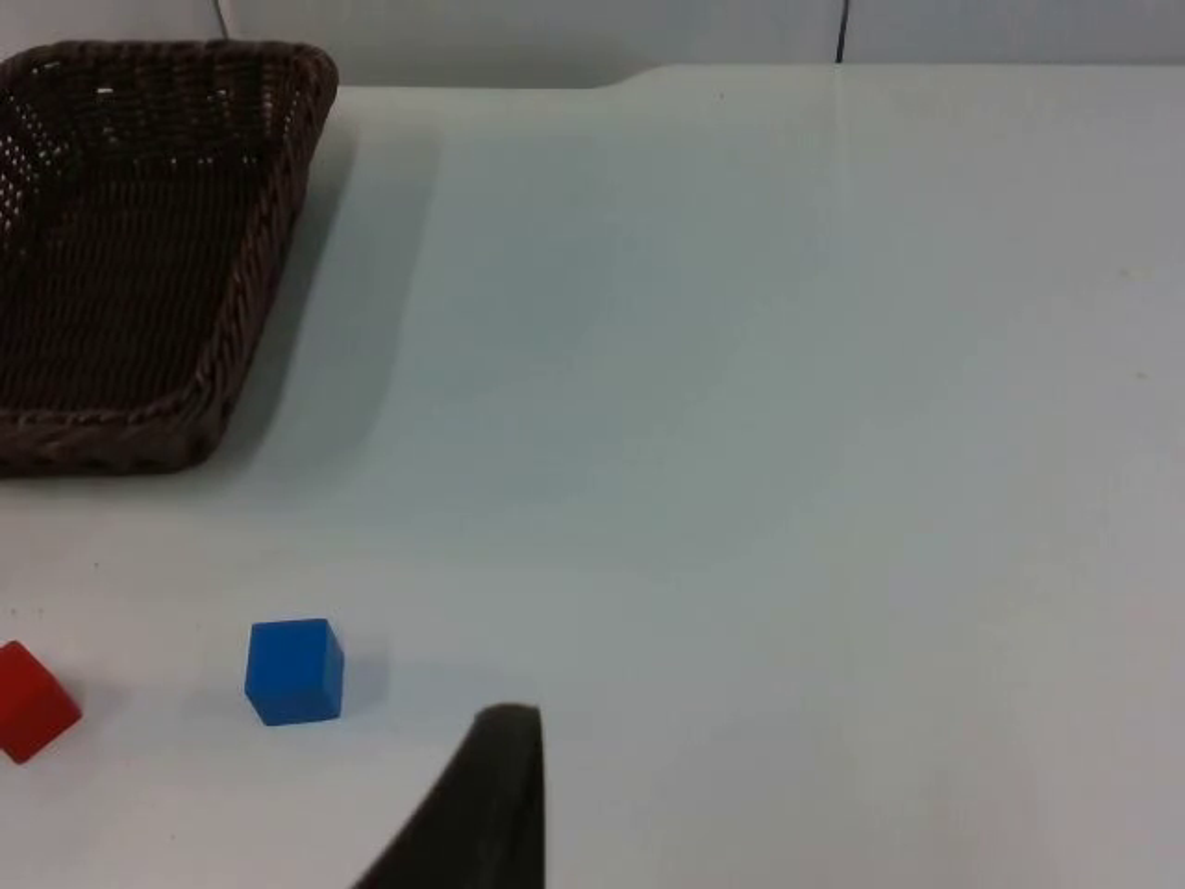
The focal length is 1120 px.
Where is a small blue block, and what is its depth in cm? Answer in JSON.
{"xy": [293, 656], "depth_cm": 42.1}
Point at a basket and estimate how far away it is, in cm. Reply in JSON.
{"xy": [154, 158], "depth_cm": 66.4}
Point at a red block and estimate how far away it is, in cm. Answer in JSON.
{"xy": [39, 712], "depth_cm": 42.3}
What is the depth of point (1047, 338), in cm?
55.4
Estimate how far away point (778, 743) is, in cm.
42.0
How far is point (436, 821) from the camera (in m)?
0.09
